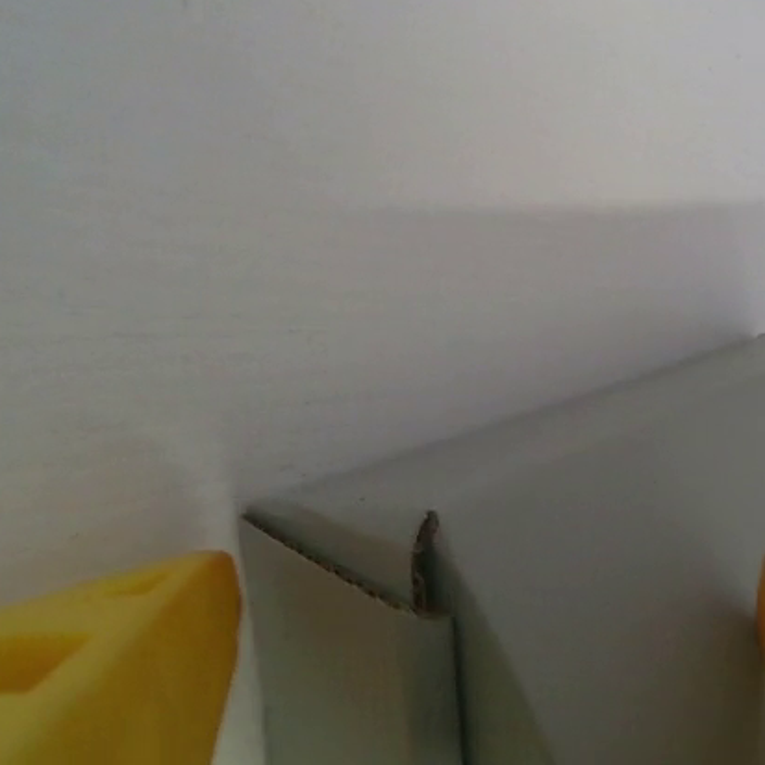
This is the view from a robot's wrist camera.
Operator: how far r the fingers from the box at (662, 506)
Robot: The gap is 1.0 in.
